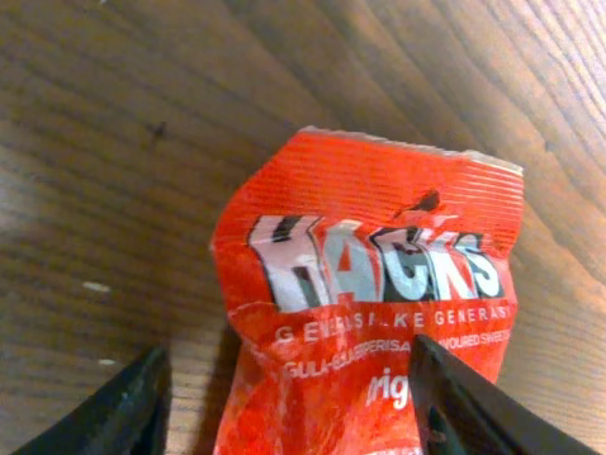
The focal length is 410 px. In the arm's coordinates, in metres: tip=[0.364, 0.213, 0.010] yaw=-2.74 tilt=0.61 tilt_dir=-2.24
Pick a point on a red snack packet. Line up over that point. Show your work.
Red snack packet: pixel (369, 226)
Where the gripper would land: (279, 377)
Error right in the picture ≈ 0.031 m
Error up in the picture ≈ 0.032 m
Picture right, in the arm's axes = (cos(yaw), sin(yaw)) = (cos(-2.74), sin(-2.74)) = (-0.920, -0.391)
Picture up, in the arm's axes = (-sin(yaw), cos(yaw)) = (0.391, -0.920)
Move = error right * picture right + error up * picture up = 0.031 * (-0.920, -0.391) + 0.032 * (0.391, -0.920) = (-0.016, -0.042) m
Target = tip + move = (0.364, 0.213) + (-0.016, -0.042) = (0.348, 0.171) m
Distance to move = sqrt((-0.016)^2 + (-0.042)^2) = 0.045 m
Lined up to begin with (within 0.02 m)? 0.045 >= 0.02, so no
